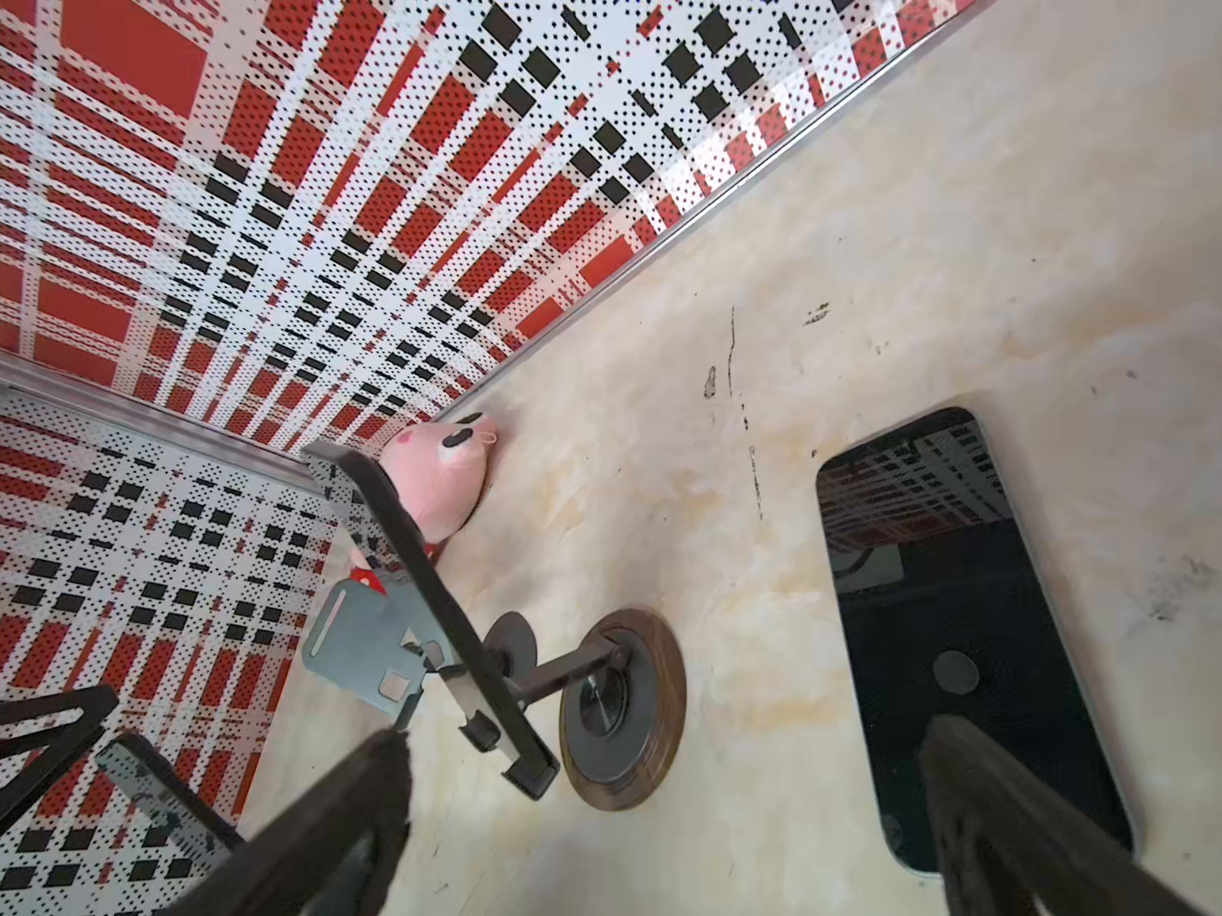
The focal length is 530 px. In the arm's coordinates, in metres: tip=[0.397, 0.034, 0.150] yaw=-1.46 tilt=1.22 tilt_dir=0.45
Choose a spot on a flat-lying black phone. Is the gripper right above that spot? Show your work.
Flat-lying black phone: at (968, 626)
Going straight down, the gripper lands at: (936, 816)
Gap right in the image ≈ 0.029 m
Gap up in the image ≈ 0.050 m
Image right, in the arm's axes = (cos(yaw), sin(yaw)) = (cos(-1.46), sin(-1.46)) = (0.111, -0.994)
Image up, in the arm's axes = (-sin(yaw), cos(yaw)) = (0.994, 0.111)
Move = gap right * image right + gap up * image up = 0.029 * (0.111, -0.994) + 0.050 * (0.994, 0.111) = (0.053, -0.023) m
Target = tip + move = (0.397, 0.034) + (0.053, -0.023) = (0.450, 0.011) m
Distance to move = sqrt(0.053^2 + (-0.023)^2) = 0.058 m
Lined up (within 0.02 m)? 0.058 >= 0.02, so no
